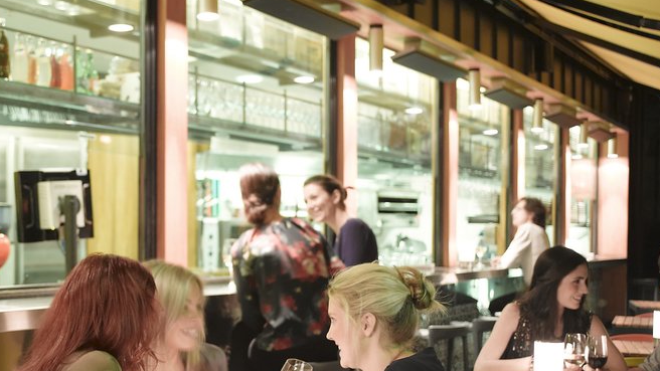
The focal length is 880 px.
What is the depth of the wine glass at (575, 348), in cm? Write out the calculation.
Opposite edges: (580, 333), (580, 367)
True size: about 13.5 cm
Apparent size = 367 - 333 = 34 px
Distance = focal length * true size / apparent size = 880 * 13.5 / 34 = 349.4 cm
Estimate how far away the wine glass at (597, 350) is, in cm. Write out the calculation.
Opposite edges: (599, 335), (599, 369)
True size: about 13.5 cm
Apparent size = 369 - 335 = 34 px
Distance = focal length * true size / apparent size = 880 * 13.5 / 34 = 349.4 cm
